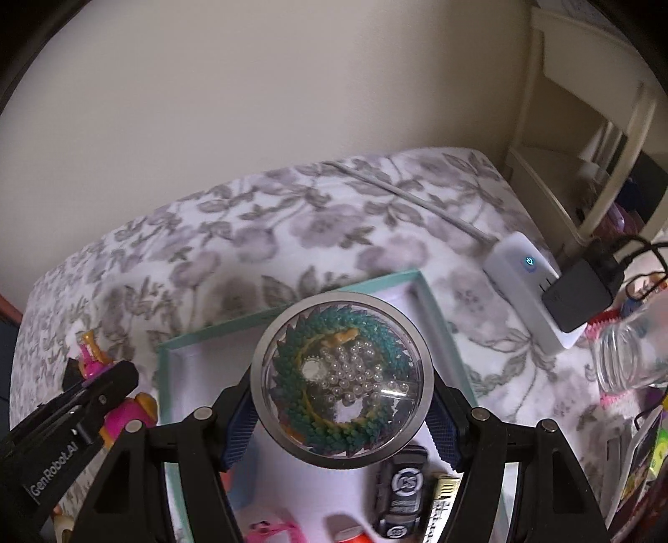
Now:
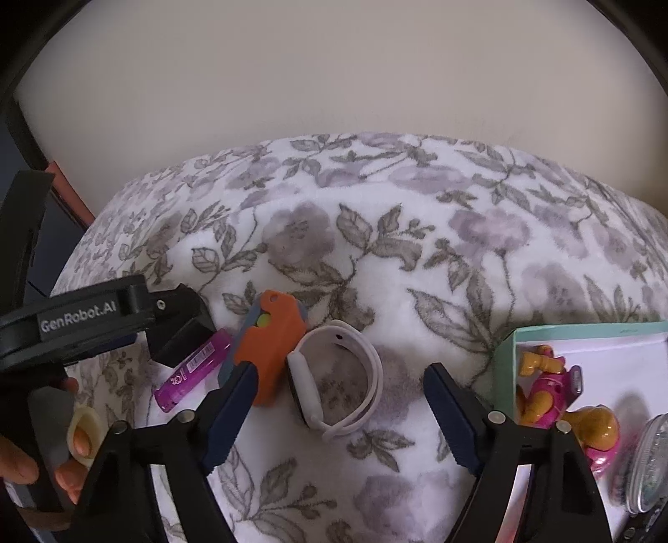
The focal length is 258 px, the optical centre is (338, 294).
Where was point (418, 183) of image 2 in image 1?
[163, 251]
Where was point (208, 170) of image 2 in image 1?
[77, 268]
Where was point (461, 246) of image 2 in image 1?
[174, 291]
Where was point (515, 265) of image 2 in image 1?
[201, 293]
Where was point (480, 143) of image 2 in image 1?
[220, 186]
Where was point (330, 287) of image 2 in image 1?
[121, 340]
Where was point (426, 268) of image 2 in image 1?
[153, 315]
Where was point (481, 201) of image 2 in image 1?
[194, 249]
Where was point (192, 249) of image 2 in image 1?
[75, 334]
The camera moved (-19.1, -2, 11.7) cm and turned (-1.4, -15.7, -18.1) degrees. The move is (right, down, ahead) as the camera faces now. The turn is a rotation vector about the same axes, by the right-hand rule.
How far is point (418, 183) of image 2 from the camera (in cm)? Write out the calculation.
Match in image 1: (163, 251)
Lens distortion: too large to triangulate
Depth ≈ 21.0 cm
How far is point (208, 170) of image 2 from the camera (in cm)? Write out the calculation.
Match in image 1: (77, 268)
Lens distortion: too large to triangulate
Depth ≈ 33.3 cm
